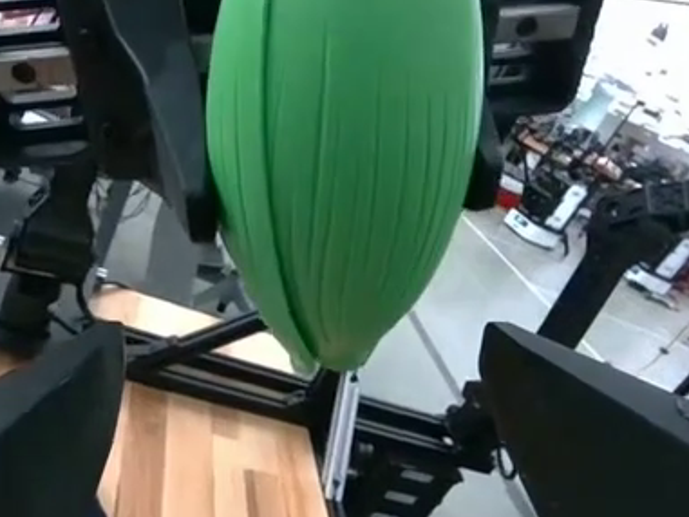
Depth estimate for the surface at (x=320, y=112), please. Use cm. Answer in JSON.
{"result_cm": 8.2}
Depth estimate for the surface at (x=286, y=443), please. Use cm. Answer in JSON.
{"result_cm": 69.9}
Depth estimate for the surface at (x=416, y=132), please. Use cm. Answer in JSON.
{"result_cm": 8.7}
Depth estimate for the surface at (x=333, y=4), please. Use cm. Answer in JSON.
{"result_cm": 7.7}
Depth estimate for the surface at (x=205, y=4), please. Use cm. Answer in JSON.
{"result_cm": 15.7}
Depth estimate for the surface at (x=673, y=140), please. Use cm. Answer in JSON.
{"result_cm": 515.0}
